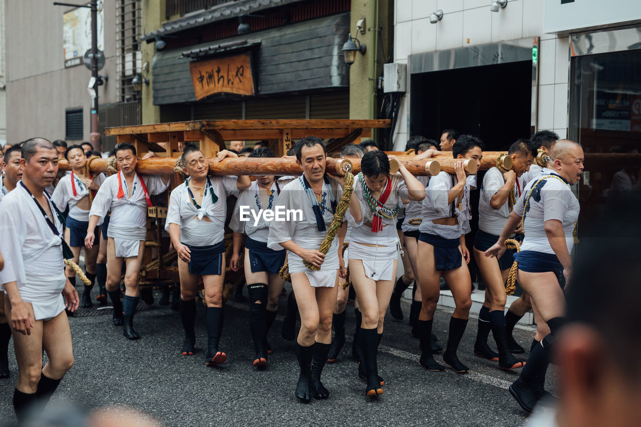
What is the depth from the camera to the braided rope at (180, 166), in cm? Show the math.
Edges: (176, 159), (184, 179)
Real size parallel to the image plane ≈ 21.5 cm
Size in pixels = sqrt((184 - 176)^2 + (179 - 159)^2) = 22 px
Focal length ≈ 660 px
Depth = focal length * real size / size in pixels = 660 * 21.5 / 22 = 645.0 cm
